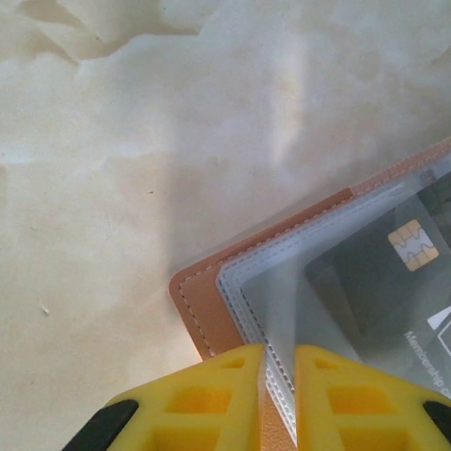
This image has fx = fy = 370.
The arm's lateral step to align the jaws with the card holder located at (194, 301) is 22 mm to the left.
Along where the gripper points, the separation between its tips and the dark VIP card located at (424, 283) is 13 mm.
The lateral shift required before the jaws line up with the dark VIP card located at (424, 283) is 38 mm to the right.
